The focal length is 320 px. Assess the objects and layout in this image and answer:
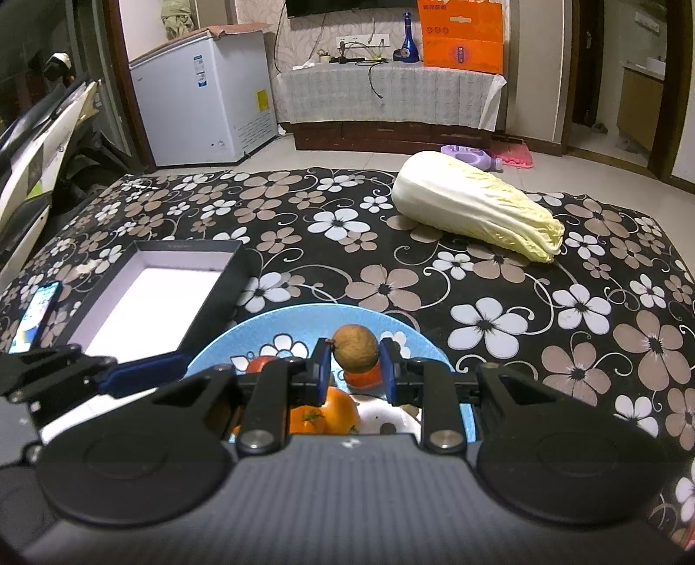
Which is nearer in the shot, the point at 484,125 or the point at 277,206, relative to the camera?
the point at 277,206

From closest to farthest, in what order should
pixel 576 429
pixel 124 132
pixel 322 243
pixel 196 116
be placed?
pixel 576 429 < pixel 322 243 < pixel 196 116 < pixel 124 132

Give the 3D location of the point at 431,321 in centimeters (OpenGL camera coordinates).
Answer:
(6.9, -4.7, -27.4)

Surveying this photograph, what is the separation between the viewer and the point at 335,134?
176.2 cm

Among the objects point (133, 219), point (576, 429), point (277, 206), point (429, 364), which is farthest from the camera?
point (133, 219)

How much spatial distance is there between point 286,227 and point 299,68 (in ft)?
5.378

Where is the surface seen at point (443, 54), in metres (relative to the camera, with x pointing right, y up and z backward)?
(0.450, 1.052, -1.296)

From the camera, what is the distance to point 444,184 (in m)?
0.324

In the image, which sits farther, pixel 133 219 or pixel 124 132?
pixel 124 132

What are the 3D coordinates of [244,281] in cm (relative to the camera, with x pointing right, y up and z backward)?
(-11.0, -1.4, -31.8)

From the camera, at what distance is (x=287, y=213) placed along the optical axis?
1.433 feet

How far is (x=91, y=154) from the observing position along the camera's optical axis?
998 millimetres

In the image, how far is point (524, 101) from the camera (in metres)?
1.584

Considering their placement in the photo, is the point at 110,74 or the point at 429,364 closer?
the point at 429,364

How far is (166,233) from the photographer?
43.4 centimetres

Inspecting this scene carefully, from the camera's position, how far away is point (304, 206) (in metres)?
0.448

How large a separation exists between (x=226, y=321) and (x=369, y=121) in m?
1.614

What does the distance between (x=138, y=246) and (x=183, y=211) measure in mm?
148

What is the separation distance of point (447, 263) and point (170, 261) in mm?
324

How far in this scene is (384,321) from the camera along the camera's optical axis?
0.237 meters

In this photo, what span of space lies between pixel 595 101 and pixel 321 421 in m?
3.421

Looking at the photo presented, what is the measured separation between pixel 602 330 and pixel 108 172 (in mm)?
1745

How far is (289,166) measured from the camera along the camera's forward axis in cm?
174.1
